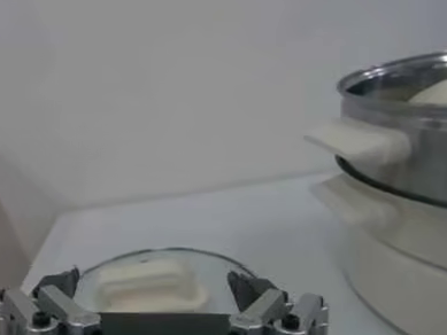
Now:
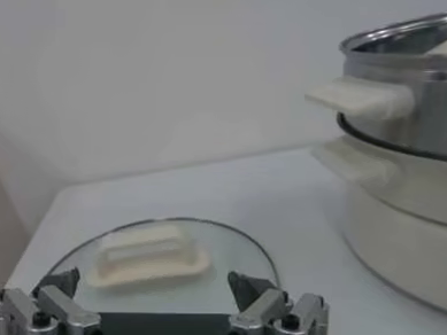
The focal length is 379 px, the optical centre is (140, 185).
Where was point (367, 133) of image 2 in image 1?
[364, 174]
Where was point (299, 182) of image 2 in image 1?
[299, 213]
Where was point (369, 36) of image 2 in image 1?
[365, 74]
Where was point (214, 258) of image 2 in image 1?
[212, 291]
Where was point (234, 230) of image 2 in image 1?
[234, 262]
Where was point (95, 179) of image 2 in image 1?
[96, 205]
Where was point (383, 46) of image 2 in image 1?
[380, 83]
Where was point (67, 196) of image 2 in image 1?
[67, 222]
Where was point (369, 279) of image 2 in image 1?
[370, 318]
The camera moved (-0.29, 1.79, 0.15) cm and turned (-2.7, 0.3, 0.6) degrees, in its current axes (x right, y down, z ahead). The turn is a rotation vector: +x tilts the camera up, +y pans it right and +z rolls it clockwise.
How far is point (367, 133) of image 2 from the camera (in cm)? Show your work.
Match in image 1: (364, 174)
Lens distortion: small
Corrected for the turn = (364, 174) rotated by (2.7, -0.3, -0.6) degrees = (362, 154)
Parallax in y = 154 - 133 = 21 px
Pixels from centre = 154 - 185 = -31 px
Depth = (focal length · move down - pixels from centre · move ahead) / parallax = (379 · 1.79 - (-31) · 0.15) / 21 = (678.41 - (-4.65)) / 21 = 683.06 / 21 = 32.5 cm
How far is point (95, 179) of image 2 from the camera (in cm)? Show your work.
Match in image 1: (96, 205)
Lens distortion: small
Corrected for the turn = (96, 205) rotated by (2.7, -0.3, -0.6) degrees = (94, 188)
Parallax in y = 188 - 179 = 9 px, too small to triangulate
Depth by eye ≈ 77.2 cm
